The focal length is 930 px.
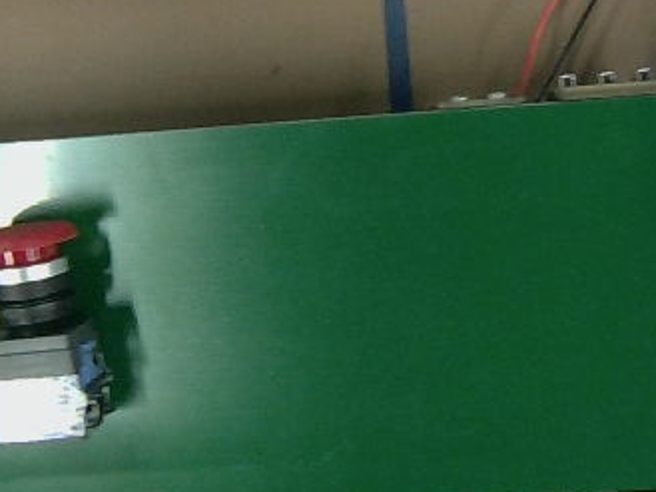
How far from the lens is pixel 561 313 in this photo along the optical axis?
1.140ft

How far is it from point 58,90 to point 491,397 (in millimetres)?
236

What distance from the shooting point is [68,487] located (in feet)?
1.224

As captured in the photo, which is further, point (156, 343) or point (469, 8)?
point (469, 8)

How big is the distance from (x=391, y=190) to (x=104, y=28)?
0.163 meters

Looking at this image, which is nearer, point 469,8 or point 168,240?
point 168,240

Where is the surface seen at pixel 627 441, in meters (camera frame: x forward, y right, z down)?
(0.349, 0.114, 0.075)

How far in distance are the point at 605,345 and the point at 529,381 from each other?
3.2 centimetres

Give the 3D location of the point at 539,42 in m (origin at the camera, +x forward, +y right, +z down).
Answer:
(0.403, 0.093, -0.090)

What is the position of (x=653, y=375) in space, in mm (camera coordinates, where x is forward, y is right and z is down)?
(346, 124, 49)

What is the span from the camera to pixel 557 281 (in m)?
0.346

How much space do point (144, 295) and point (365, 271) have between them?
0.282 ft

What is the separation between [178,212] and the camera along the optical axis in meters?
0.358

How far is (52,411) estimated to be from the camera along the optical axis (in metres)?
0.354

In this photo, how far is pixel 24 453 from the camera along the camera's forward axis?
0.374m

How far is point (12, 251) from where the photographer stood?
34.7 cm

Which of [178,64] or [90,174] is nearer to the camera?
[90,174]

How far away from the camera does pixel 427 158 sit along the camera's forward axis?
13.61 inches

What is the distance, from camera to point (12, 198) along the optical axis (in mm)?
364

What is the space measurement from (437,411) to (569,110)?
12.5 centimetres

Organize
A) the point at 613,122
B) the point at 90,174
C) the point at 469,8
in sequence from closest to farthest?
the point at 613,122 → the point at 90,174 → the point at 469,8

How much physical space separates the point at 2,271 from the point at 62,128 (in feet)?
0.339

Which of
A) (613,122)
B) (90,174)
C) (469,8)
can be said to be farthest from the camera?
(469,8)
